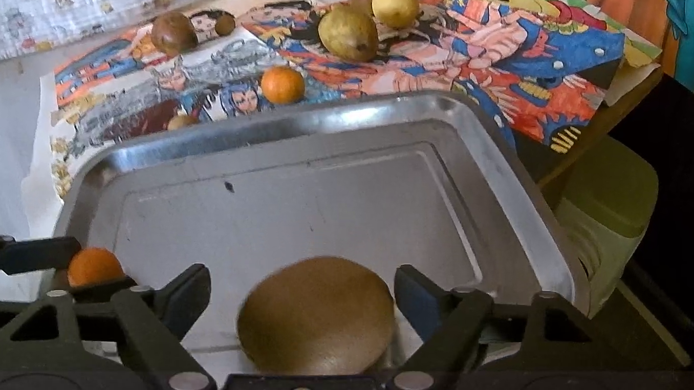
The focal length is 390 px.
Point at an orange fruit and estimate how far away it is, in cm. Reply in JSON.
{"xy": [282, 84], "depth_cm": 30.6}
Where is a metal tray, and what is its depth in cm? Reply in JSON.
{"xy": [381, 183], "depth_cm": 23.6}
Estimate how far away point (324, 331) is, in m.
0.111
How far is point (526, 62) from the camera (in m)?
0.320
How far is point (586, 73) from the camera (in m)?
0.277
